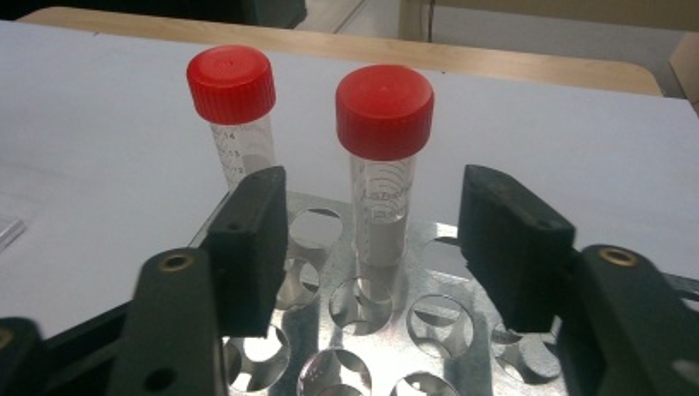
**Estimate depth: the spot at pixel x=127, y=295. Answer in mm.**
Depth: 197mm.

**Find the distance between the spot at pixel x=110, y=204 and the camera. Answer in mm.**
The camera is 244mm from the spot at pixel x=110, y=204.

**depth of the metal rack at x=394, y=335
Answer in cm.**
About 10.3cm from the camera.

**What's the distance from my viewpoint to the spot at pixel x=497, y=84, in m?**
The depth is 0.330m.

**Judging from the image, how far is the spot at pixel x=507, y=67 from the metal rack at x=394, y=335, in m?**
I get 0.371m.

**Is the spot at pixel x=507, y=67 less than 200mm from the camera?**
nope

